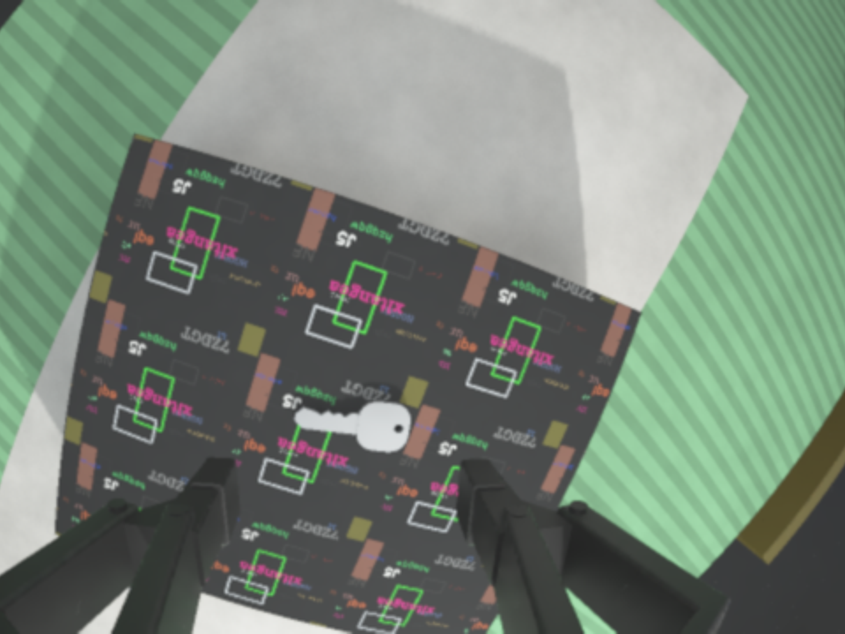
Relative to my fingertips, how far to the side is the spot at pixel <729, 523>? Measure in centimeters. Looks like 28.0 centimeters right.
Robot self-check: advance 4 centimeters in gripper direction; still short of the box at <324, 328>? yes
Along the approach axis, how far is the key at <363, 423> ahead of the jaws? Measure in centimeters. 6.0 centimeters ahead.
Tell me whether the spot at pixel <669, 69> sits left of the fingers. no
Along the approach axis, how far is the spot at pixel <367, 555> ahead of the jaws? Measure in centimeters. 6.4 centimeters forward.
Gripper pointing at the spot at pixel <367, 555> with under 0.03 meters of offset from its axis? no
